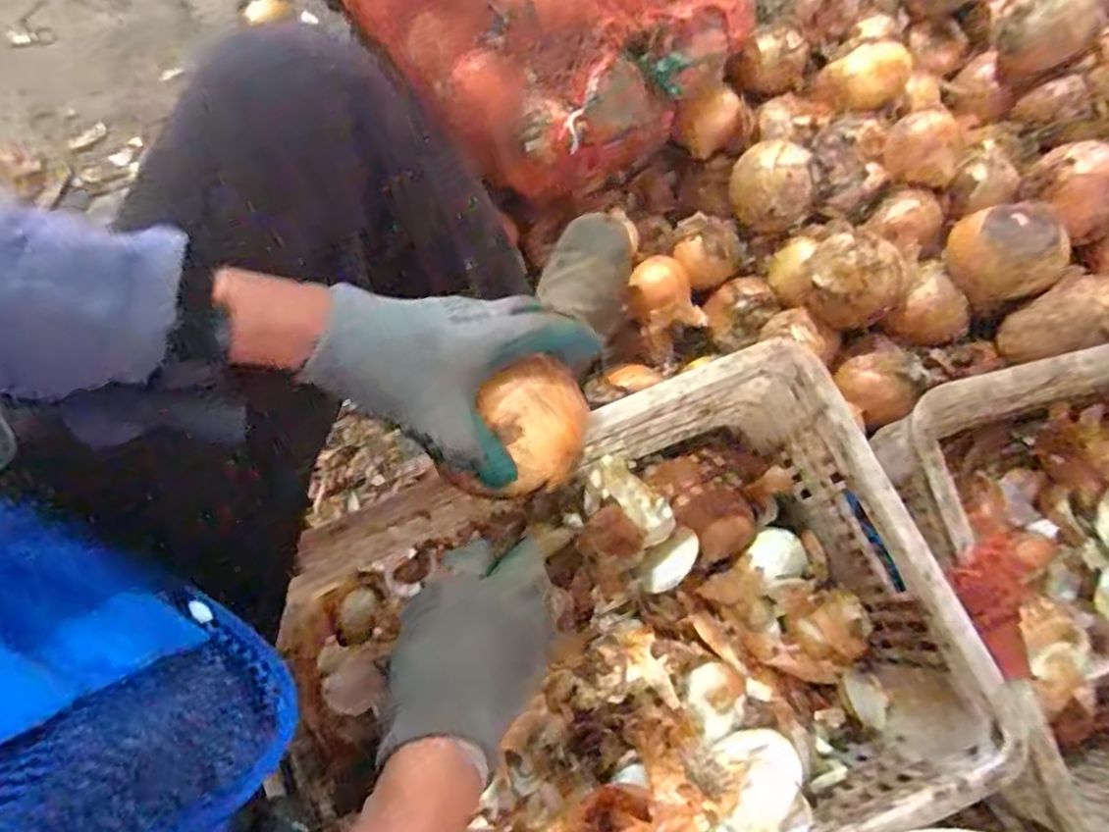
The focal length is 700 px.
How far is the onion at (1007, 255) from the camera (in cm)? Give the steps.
Edge pixels: (947, 271), (1067, 233)
Real span ~ 12.6 cm
Apparent span = sqrt((1067 - 947)**2 + (271 - 233)**2) = 126 px
Distance = focal length * real span / apparent span = 700 * 12.6 / 126 = 70.0 cm
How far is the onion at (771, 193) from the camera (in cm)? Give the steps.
Edge pixels: (771, 139), (771, 235)
Real span ~ 10.9 cm
Apparent span = 235 - 139 = 96 px
Distance = focal length * real span / apparent span = 700 * 10.9 / 96 = 79.5 cm
